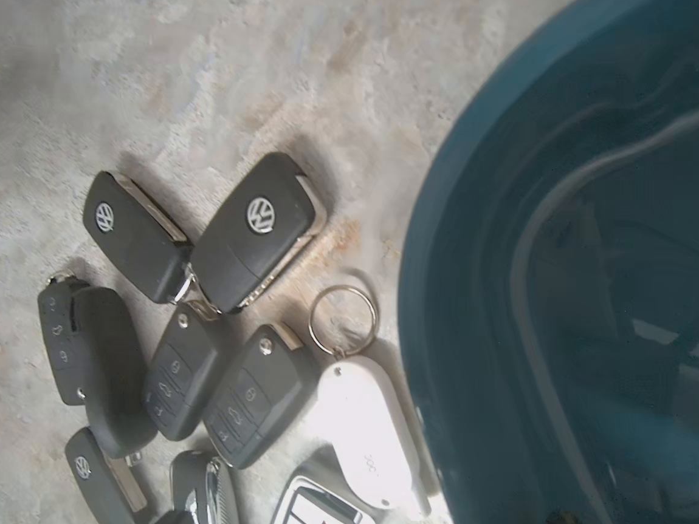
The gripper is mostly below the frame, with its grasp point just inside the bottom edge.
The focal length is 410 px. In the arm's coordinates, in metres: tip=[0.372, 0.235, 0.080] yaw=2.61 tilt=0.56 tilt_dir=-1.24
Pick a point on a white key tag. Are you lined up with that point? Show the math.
White key tag: at (371, 438)
Spot straight below the gripper: (445, 413)
Error right in the image ≈ -0.026 m
Error up in the image ≈ -0.009 m
Image right, in the arm's axes = (cos(yaw), sin(yaw)) = (cos(2.61), sin(2.61)) = (-0.862, 0.507)
Image up, in the arm's axes = (-sin(yaw), cos(yaw)) = (-0.507, -0.862)
Move = error right × image right + error up × image up = -0.026 × (-0.862, 0.507) + (-0.009) × (-0.507, -0.862) = (0.027, -0.005) m
New position = tip + move = (0.372, 0.235) + (0.027, -0.005) = (0.399, 0.230) m
Length of the move = √(0.027² + (-0.005)²) = 0.027 m
Lined up (within 0.02 m)? 0.027 ≥ 0.02, so no
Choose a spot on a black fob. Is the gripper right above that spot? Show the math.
Black fob: at (270, 215)
Spot straight below the gripper: (445, 413)
Error right in the image ≈ -0.063 m
Error up in the image ≈ 0.069 m
Image right, in the arm's axes = (cos(yaw), sin(yaw)) = (cos(2.61), sin(2.61)) = (-0.862, 0.507)
Image up, in the arm's axes = (-sin(yaw), cos(yaw)) = (-0.507, -0.862)
Move = error right × image right + error up × image up = -0.063 × (-0.862, 0.507) + 0.069 × (-0.507, -0.862) = (0.019, -0.091) m
New position = tip + move = (0.372, 0.235) + (0.019, -0.091) = (0.391, 0.144) m
Length of the move = √(0.019² + (-0.091)²) = 0.093 m
Lined up (within 0.02 m)? 0.093 ≥ 0.02, so no
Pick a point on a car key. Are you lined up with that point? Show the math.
Car key: at (270, 380)
Spot straight below the gripper: (445, 413)
Error right in the image ≈ -0.069 m
Error up in the image ≈ 0.007 m
Image right, in the arm's axes = (cos(yaw), sin(yaw)) = (cos(2.61), sin(2.61)) = (-0.862, 0.507)
Image up, in the arm's axes = (-sin(yaw), cos(yaw)) = (-0.507, -0.862)
Move = error right × image right + error up × image up = -0.069 × (-0.862, 0.507) + 0.007 × (-0.507, -0.862) = (0.056, -0.041) m
New position = tip + move = (0.372, 0.235) + (0.056, -0.041) = (0.428, 0.194) m
Length of the move = √(0.056² + (-0.041)²) = 0.069 m
Lined up (within 0.02 m)? 0.069 ≥ 0.02, so no
